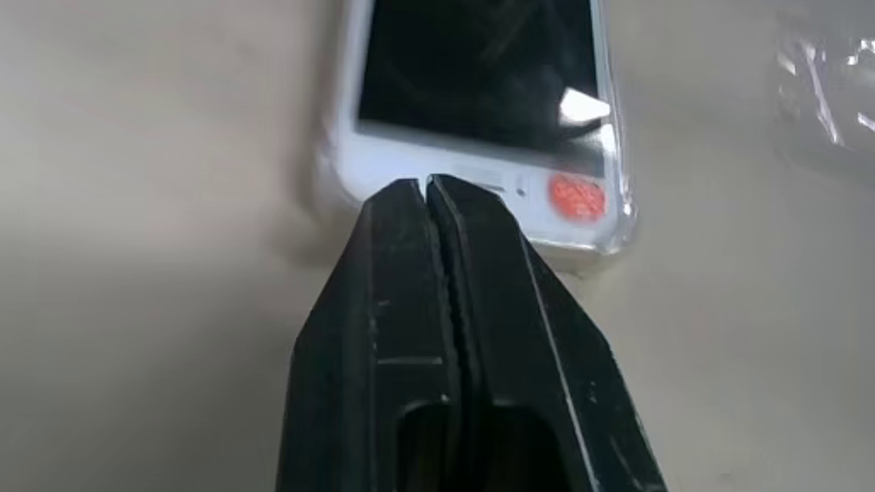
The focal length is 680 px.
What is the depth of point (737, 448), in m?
0.101
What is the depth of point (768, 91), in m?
0.154
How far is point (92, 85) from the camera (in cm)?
12.4
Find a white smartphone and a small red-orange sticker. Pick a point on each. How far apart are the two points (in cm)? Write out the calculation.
White smartphone: pixel (472, 72), depth ≈ 13.4 cm
Small red-orange sticker: pixel (577, 198), depth ≈ 12.1 cm
Difference in the image plane ≈ 3.0 cm
Depth difference = 13.4 - 12.1 = 1.3 cm
Straight-line distance = √(difference in the image plane² + depth difference²) = √(3.0² + 1.3²) = 3.3 cm
